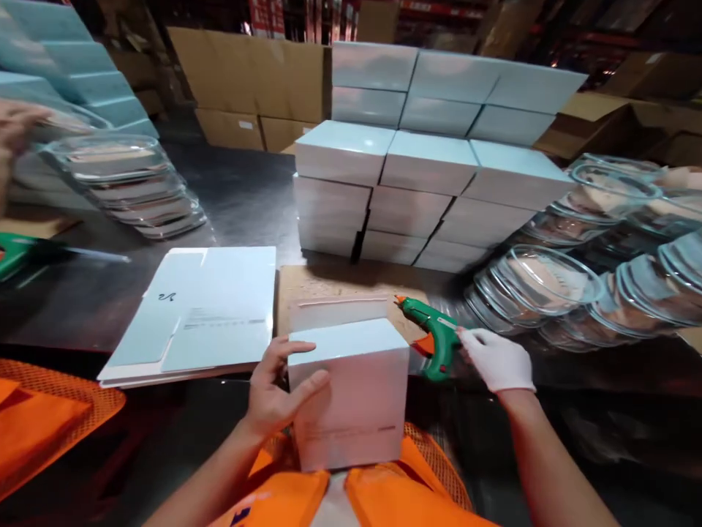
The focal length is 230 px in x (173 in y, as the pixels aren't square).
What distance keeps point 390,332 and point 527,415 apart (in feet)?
0.618

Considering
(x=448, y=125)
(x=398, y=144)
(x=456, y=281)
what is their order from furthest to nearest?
(x=456, y=281), (x=448, y=125), (x=398, y=144)

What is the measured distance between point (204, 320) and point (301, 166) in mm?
325

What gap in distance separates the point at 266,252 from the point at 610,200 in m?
0.556

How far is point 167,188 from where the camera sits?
0.450 meters

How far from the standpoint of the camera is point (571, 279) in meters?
0.364

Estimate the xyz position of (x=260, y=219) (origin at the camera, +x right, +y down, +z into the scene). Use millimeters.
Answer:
(-234, -149, 603)

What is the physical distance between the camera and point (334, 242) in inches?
19.58

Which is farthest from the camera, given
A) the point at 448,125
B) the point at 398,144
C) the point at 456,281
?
the point at 456,281

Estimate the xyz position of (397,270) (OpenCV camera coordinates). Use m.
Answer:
(0.112, 0.023, 0.564)

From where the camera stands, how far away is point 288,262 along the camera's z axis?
20.15 inches

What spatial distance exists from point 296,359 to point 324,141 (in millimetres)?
366

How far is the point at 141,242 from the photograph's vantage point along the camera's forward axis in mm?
592

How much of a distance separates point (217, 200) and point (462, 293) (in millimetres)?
707

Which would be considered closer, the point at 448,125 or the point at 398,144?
the point at 398,144

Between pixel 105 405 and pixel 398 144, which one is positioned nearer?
pixel 398 144

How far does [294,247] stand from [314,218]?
0.462 ft

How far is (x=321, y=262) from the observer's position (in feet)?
1.793

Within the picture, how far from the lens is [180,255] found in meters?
0.410

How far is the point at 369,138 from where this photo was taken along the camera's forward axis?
0.337 m

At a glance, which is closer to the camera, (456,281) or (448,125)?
(448,125)

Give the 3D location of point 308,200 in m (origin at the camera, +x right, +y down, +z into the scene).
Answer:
(-0.073, -0.144, 0.399)

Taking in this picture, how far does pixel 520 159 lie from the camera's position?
0.371 metres
